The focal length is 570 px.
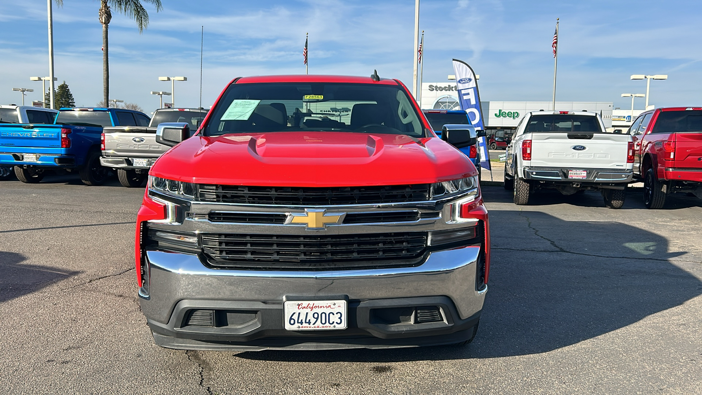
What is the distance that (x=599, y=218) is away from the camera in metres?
9.46

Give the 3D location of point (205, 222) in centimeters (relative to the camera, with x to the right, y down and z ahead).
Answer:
(-73, 12, 285)

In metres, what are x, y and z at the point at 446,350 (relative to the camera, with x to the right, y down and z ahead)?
(0.61, 0.98, 3.61)

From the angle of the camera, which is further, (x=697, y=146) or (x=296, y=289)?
(x=697, y=146)

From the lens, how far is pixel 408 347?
11.0ft

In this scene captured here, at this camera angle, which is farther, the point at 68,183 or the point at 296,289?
the point at 68,183

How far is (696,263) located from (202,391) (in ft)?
18.2

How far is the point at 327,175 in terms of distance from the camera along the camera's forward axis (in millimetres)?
2846

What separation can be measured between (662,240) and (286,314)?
6.56 metres

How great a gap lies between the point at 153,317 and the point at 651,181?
418 inches

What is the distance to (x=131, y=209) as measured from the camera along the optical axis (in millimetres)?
9594

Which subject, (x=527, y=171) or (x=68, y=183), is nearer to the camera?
(x=527, y=171)

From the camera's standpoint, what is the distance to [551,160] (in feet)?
33.2

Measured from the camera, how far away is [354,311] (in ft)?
9.25

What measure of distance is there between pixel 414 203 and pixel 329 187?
0.45 meters

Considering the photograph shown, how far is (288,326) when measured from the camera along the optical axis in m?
2.80

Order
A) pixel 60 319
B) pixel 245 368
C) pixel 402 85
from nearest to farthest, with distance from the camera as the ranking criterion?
pixel 245 368 < pixel 60 319 < pixel 402 85

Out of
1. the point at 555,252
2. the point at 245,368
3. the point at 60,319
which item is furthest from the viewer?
the point at 555,252

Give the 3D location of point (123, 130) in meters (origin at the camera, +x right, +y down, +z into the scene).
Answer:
(-4.72, -1.39, 11.77)

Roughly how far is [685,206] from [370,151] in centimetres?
1064

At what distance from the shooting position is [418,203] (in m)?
2.91

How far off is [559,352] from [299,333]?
1805 mm

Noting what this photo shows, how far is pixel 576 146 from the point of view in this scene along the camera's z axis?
10.0 metres
